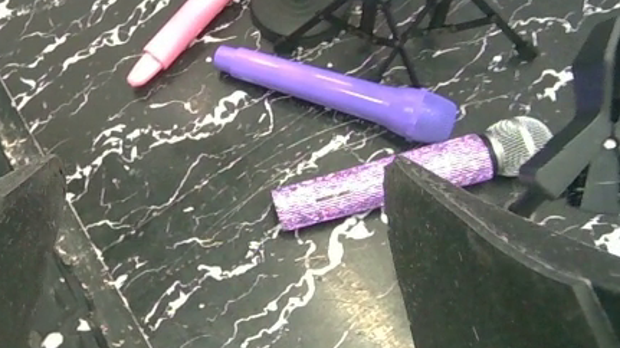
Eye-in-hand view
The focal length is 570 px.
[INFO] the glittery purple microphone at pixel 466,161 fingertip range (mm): 375
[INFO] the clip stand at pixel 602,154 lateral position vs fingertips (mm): right 150
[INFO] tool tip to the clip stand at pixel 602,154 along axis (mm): 44
